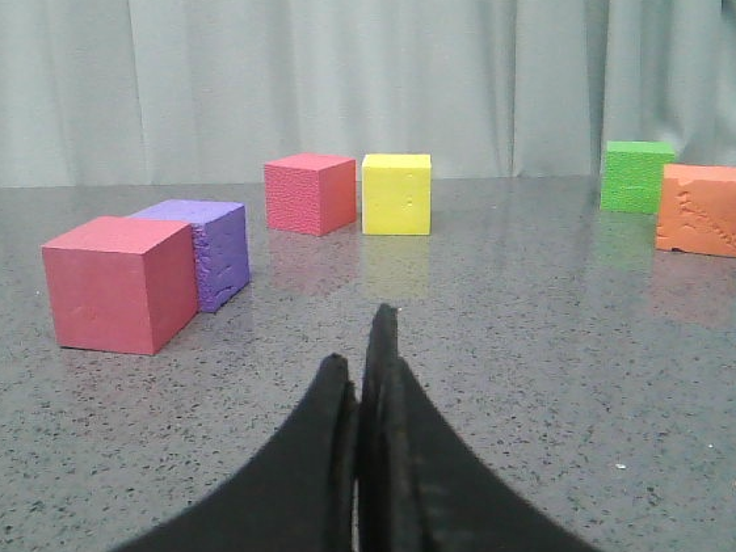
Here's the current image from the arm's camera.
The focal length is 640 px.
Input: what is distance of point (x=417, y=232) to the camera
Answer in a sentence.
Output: From the viewpoint of this photo, point (x=417, y=232) is 568 mm away.
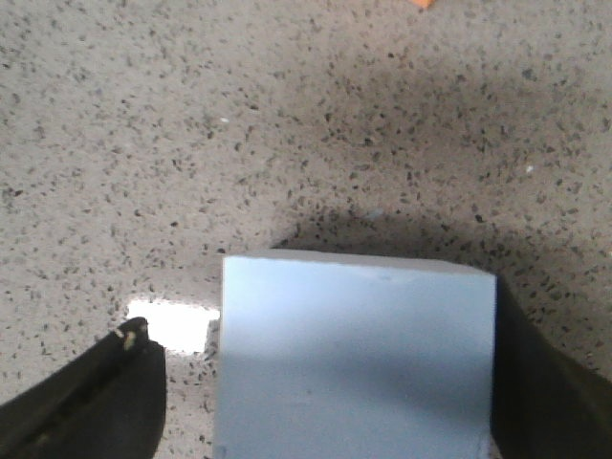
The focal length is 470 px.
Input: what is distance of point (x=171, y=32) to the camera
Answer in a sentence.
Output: From the viewpoint of this photo, point (x=171, y=32) is 168 mm away.
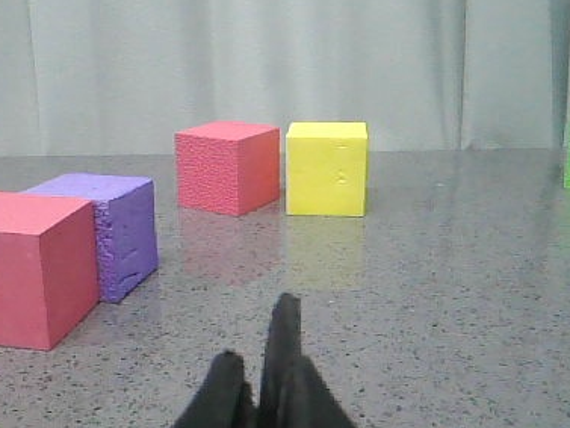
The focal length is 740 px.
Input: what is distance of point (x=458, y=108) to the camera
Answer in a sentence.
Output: From the viewpoint of this photo, point (x=458, y=108) is 789 mm away.
